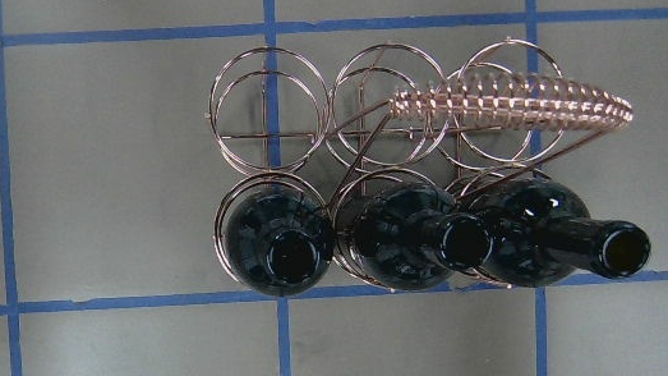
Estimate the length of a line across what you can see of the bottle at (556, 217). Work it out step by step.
True span ~ 6.1 cm
Edge pixels: (553, 182), (563, 277)
Span in pixels = sqrt((563 - 553)**2 + (277 - 182)**2) = 96 px
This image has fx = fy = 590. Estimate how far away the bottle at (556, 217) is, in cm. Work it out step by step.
Depth = focal length * true span / span in pixels = 590 * 6.1 / 96 = 37.5 cm
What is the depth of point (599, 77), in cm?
53.8
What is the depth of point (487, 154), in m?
0.537
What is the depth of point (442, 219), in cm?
30.5
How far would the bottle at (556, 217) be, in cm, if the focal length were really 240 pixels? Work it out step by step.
Depth = focal length * true span / span in pixels = 240 * 6.1 / 96 = 15.2 cm
